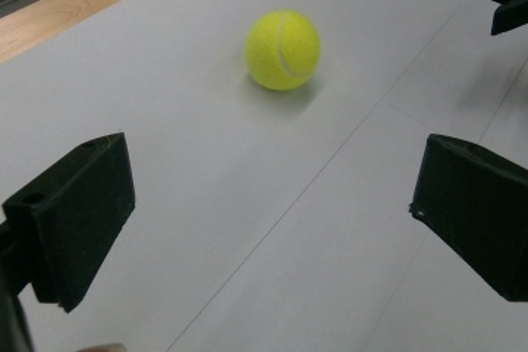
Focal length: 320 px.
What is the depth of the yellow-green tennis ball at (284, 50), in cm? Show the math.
True size ≈ 6.1 cm
Edges: (245, 50), (319, 50)
Size in the image = 319 - 245 = 74 px
Distance from the camera = focal length * true size / size in the image = 320 * 6.1 / 74 = 26.4 cm
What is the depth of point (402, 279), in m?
0.221
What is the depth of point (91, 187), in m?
0.075
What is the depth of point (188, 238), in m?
0.226
